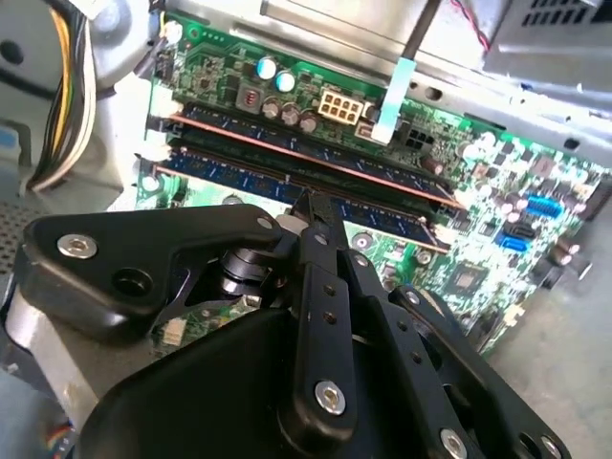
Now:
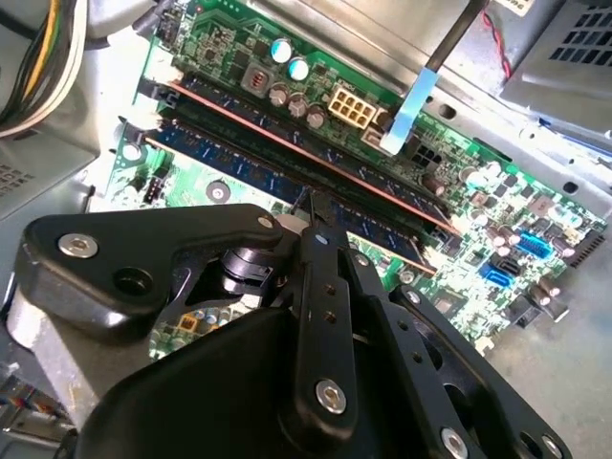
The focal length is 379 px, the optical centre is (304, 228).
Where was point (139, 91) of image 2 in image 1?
[148, 127]
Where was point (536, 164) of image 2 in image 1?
[532, 128]
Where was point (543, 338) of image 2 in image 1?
[572, 297]
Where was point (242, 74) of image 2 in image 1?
[235, 95]
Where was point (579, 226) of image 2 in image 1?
[587, 180]
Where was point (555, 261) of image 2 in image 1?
[569, 219]
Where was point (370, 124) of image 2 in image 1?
[360, 119]
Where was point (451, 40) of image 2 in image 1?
[422, 27]
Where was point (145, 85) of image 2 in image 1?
[152, 121]
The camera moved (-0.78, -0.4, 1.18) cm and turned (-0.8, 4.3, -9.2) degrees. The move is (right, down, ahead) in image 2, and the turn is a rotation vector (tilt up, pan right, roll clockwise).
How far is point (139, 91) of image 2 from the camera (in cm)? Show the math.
In image 1: (148, 127)
Lens distortion: small
Corrected for the turn = (148, 127) rotated by (0.8, -4.3, 9.2) degrees = (133, 91)
Parallax in x = 133 - 139 = -6 px, too small to triangulate
Depth ≈ 14.8 cm
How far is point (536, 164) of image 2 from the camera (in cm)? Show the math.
In image 1: (532, 128)
Lens distortion: small
Corrected for the turn = (532, 128) rotated by (0.8, -4.3, 9.2) degrees = (508, 161)
Parallax in x = 508 - 536 = -28 px
Pixels from centre = 508 - 304 = 204 px
Depth = (focal length * move right - pixels from centre * move ahead) / parallax = (379 * (-0.78) - 204 * 1.18) / (-28) = (-295.62 - 240.72) / (-28) = -536.34 / (-28) = 19.2 cm
